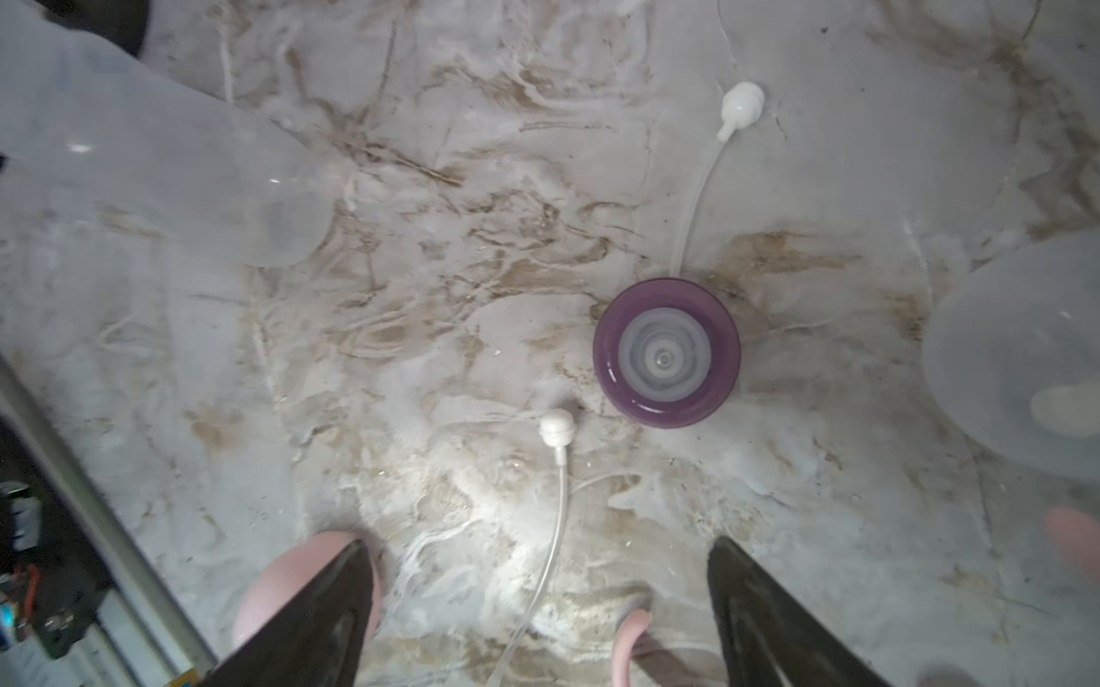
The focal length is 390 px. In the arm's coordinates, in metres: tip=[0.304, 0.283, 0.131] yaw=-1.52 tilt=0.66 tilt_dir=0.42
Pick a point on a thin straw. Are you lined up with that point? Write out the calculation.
Thin straw: at (562, 506)
Going straight down, the gripper lands at: (601, 478)
Error right in the picture ≈ -0.021 m
Error up in the picture ≈ -0.015 m
Picture right, in the arm's axes = (cos(yaw), sin(yaw)) = (cos(-1.52), sin(-1.52)) = (0.051, -0.999)
Picture up, in the arm's axes = (-sin(yaw), cos(yaw)) = (0.999, 0.051)
Move = error right × picture right + error up × picture up = -0.021 × (0.051, -0.999) + (-0.015) × (0.999, 0.051) = (-0.016, 0.020) m
Target = tip + move = (0.304, 0.283) + (-0.016, 0.020) = (0.288, 0.303) m
Length of the move = √((-0.016)² + 0.020²) = 0.026 m
Lined up (within 0.02 m)? 0.026 ≥ 0.02, so no
